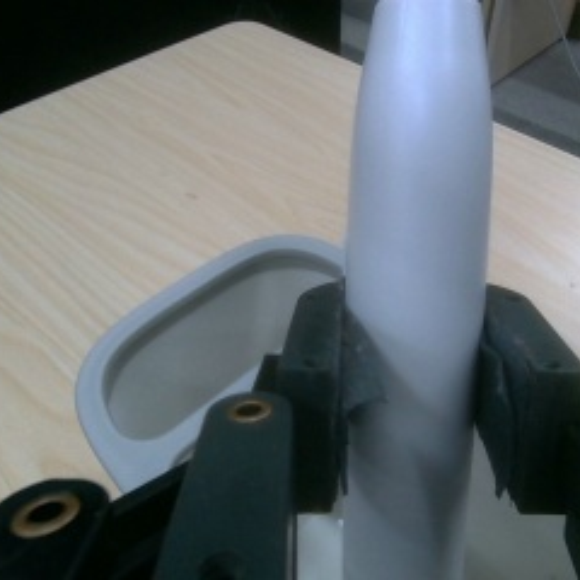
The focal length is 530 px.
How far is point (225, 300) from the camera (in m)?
0.144
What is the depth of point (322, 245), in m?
0.144
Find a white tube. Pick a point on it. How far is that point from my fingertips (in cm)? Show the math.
Where the fingertips would meet: pixel (400, 320), depth ≈ 11.2 cm
White tube: pixel (421, 131), depth ≈ 8.2 cm
Ahead = object depth - fingertip depth = 8.2 - 11.2 = -3.0 cm
Right of the fingertips ≈ 0.1 cm
Down from the fingertips ≈ -3.1 cm
Distance = √(ahead² + right² + down²) = √((-3.0)² + 0.1² + (-3.1)²) = 4.3 cm
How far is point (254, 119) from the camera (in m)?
0.383
